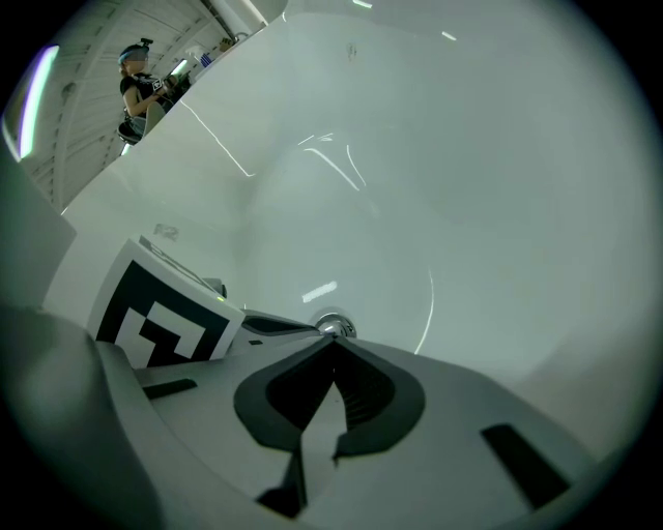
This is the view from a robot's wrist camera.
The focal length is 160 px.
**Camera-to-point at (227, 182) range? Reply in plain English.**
It's about 0.485 m away.

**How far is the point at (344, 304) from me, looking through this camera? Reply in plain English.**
Approximately 0.214 m.

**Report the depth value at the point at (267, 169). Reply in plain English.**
It's 0.531 m away.

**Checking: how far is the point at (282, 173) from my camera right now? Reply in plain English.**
0.467 m, roughly.

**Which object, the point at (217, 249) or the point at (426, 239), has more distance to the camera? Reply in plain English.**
The point at (217, 249) is farther.

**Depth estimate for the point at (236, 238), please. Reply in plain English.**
Roughly 0.412 m.

